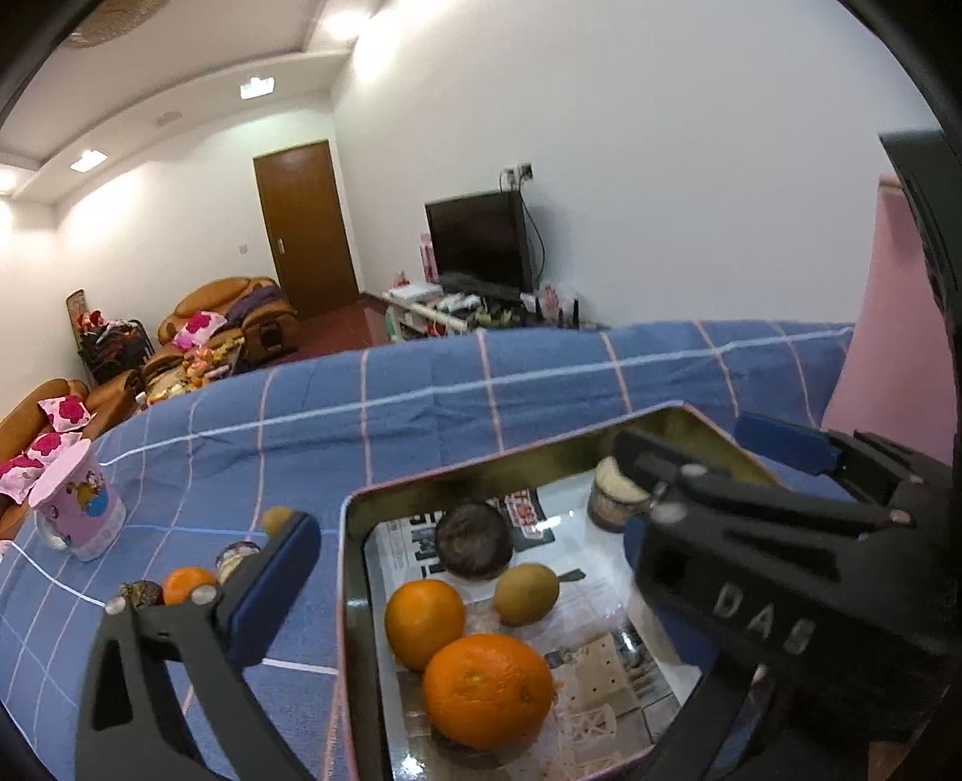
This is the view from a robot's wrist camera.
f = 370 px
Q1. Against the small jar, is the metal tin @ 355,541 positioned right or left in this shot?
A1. Left

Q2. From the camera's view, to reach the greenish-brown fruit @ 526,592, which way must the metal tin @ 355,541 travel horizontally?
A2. Right

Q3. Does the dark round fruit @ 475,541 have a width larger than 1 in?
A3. Yes

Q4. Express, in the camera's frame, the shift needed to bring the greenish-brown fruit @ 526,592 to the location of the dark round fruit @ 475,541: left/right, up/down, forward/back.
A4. Left by 0.8 in; up by 0.6 in; forward by 1.0 in

